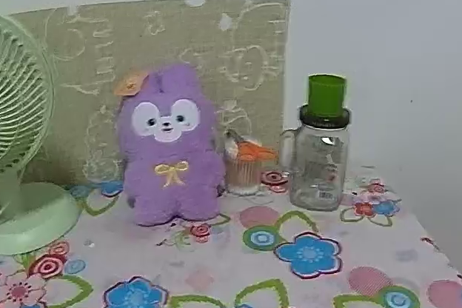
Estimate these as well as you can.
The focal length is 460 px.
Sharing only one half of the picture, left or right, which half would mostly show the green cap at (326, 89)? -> Right.
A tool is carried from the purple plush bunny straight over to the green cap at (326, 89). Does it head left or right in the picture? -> Right.
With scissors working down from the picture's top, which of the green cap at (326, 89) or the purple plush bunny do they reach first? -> The green cap.
